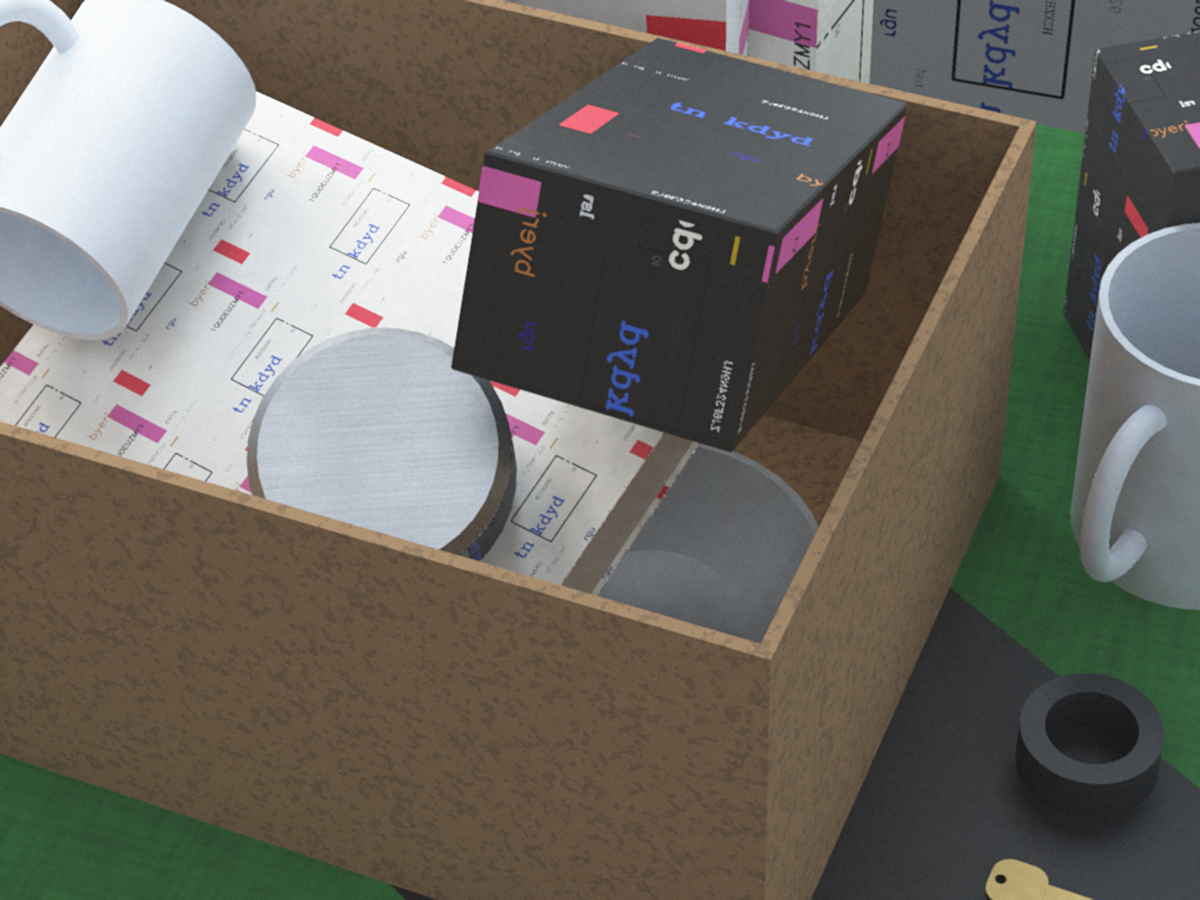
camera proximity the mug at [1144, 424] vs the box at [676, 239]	The box.
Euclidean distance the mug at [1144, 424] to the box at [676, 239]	9 inches.
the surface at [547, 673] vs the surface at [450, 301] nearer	The surface at [547, 673].
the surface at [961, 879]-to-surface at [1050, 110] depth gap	24 inches.
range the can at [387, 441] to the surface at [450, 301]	4 inches.
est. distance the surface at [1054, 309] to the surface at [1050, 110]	17 inches.
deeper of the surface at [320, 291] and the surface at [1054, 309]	The surface at [1054, 309].
